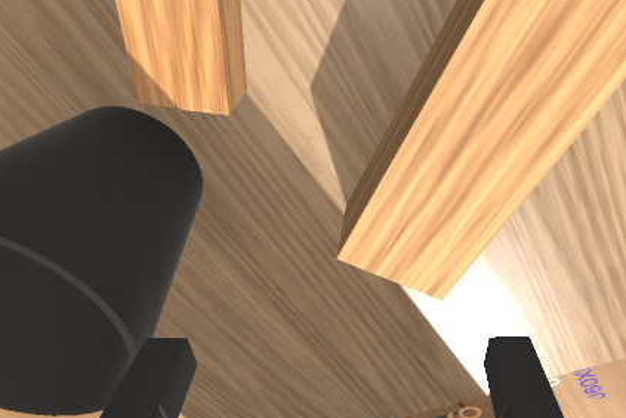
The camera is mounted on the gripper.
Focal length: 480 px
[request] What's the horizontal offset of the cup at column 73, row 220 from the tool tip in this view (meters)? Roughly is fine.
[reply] 0.08 meters left, roughly.
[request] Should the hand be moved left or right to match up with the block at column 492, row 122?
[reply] The block at column 492, row 122? right.
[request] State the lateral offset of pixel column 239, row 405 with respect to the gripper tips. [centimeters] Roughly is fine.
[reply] Should be 9 centimeters left.
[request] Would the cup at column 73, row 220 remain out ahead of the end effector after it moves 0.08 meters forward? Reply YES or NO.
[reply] NO
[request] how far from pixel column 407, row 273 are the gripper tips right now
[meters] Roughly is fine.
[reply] 0.08 meters in a straight line.
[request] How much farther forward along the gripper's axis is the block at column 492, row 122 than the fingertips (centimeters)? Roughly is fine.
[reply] Roughly 7 centimeters ahead of the tips.
